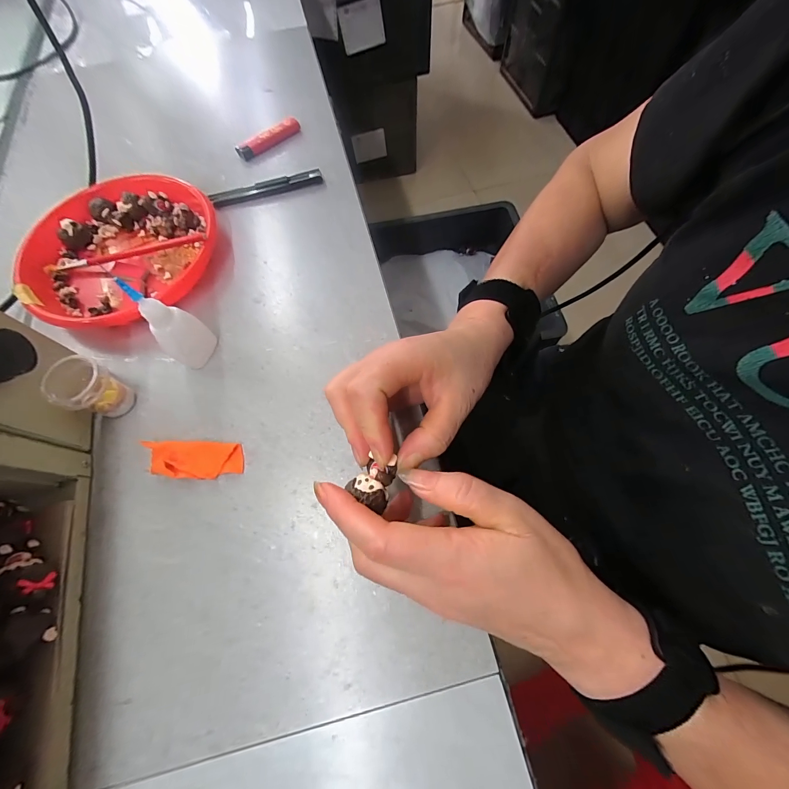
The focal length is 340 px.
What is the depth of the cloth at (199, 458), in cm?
25.5
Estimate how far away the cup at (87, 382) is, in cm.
26.2
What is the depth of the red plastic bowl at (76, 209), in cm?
33.2
